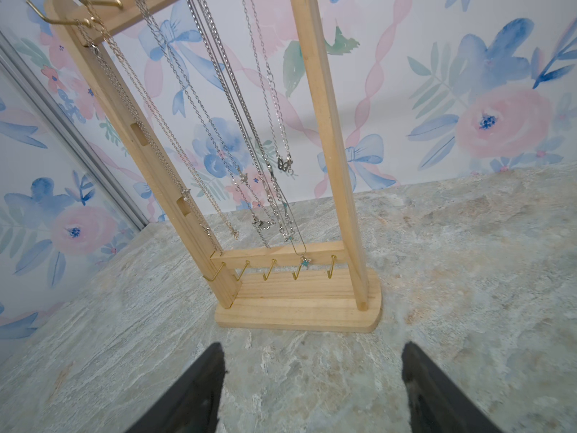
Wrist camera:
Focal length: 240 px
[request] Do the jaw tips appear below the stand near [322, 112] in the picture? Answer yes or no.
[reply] yes
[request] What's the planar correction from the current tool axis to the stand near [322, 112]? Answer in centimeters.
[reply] right 0.3 cm; up 7.1 cm
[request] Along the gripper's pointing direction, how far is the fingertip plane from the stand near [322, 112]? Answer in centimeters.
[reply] 14.8 cm
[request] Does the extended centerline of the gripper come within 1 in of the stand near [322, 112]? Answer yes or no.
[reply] no
